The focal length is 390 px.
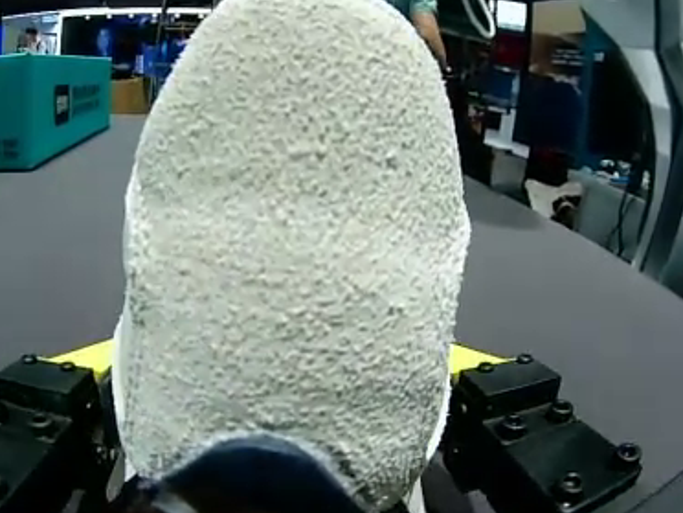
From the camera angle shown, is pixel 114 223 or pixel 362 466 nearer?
pixel 362 466

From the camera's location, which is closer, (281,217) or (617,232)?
(281,217)

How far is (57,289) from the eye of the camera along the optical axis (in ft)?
0.56

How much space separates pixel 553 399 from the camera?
0.237 ft

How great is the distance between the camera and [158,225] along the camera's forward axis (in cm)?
5.1

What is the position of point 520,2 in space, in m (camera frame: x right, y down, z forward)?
(2.179, -2.764, 3.420)

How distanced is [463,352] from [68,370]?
92 mm

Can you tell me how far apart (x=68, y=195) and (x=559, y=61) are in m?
4.33

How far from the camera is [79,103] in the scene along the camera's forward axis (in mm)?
463

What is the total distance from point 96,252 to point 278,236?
22.1cm

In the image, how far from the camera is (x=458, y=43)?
2.56 meters

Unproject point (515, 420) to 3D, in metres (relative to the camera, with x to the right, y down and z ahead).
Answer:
(0.034, 0.033, 0.066)

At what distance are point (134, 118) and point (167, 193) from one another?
0.91 metres

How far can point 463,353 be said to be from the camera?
3.66 inches

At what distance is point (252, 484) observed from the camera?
4.8cm

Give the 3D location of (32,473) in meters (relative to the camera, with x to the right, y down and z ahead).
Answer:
(-0.045, 0.037, 0.039)

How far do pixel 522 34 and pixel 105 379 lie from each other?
478.6cm

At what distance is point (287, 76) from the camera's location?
50mm

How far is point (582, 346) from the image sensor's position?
193 millimetres

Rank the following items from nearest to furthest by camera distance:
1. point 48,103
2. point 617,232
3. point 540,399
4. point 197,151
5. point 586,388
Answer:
point 197,151 < point 540,399 < point 586,388 < point 48,103 < point 617,232

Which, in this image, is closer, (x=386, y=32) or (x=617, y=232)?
(x=386, y=32)

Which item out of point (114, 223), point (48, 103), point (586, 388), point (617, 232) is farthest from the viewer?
point (617, 232)

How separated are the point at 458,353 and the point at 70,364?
0.09 metres
